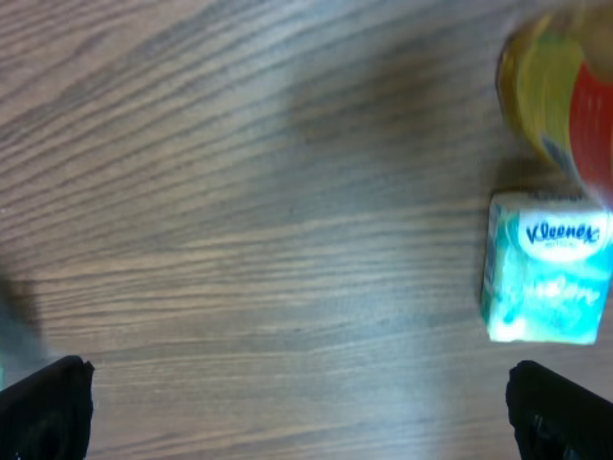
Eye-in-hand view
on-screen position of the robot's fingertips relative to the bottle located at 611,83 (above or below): below
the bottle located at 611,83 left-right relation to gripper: right
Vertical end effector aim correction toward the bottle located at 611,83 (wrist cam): up
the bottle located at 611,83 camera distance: 9.8cm
